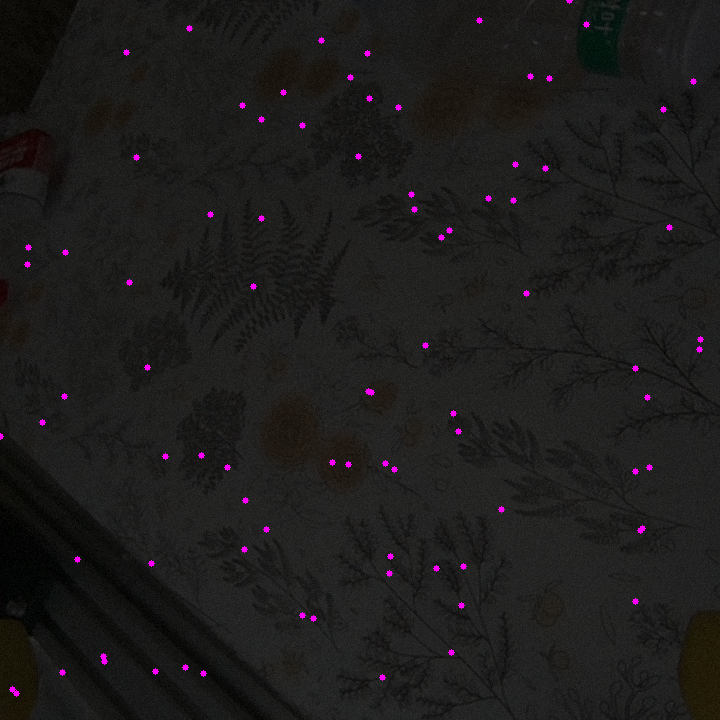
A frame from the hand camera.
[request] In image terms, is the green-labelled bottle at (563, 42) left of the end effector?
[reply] No
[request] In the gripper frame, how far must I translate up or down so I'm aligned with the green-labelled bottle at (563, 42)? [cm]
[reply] Moving 9.3 centimeters up aligns it.
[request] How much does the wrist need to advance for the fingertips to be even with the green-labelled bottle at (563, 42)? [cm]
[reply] 24.1 centimeters in the pointing direction.
